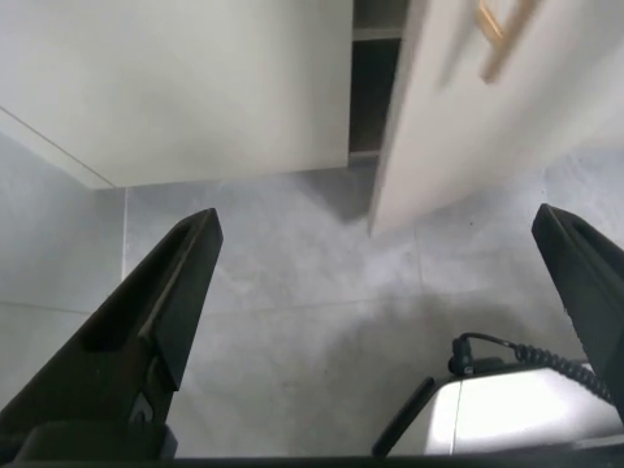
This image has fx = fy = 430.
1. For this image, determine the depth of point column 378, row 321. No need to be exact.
30 inches
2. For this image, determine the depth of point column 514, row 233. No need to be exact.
31 inches
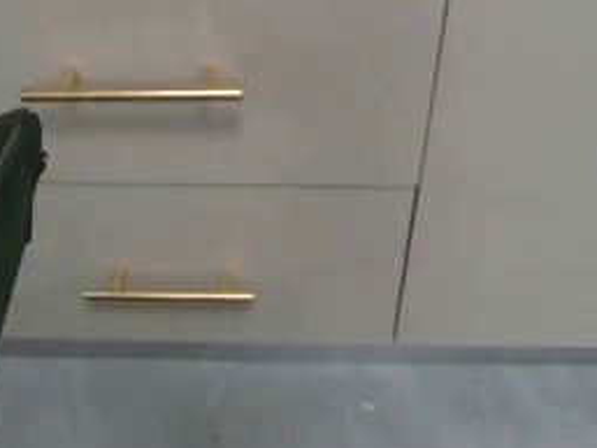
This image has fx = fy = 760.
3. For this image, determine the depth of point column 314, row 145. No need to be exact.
23 inches
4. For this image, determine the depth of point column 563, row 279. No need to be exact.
28 inches
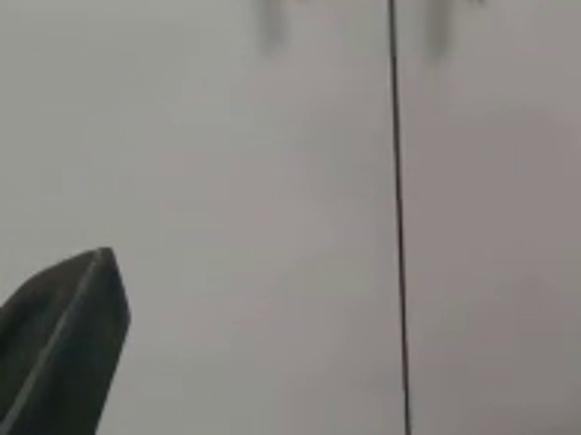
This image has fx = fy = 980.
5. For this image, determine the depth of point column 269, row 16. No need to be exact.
19 inches
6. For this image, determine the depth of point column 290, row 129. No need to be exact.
20 inches
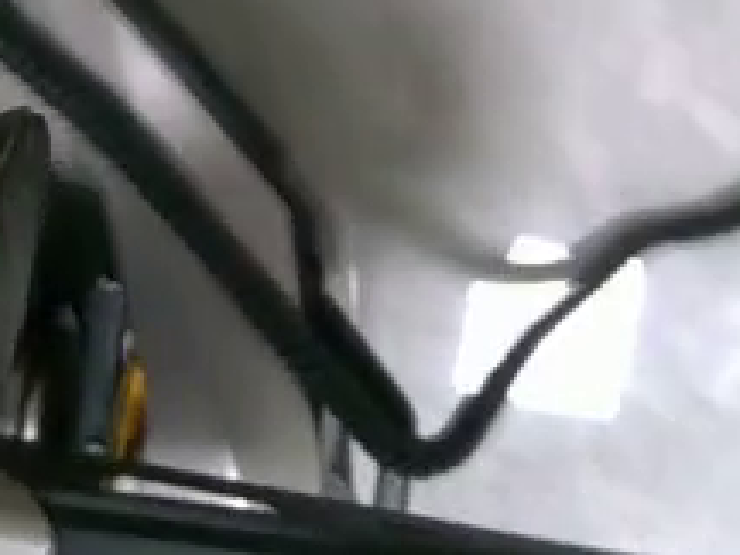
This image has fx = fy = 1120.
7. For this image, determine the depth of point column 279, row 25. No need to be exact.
29 inches
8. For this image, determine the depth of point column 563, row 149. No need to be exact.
29 inches
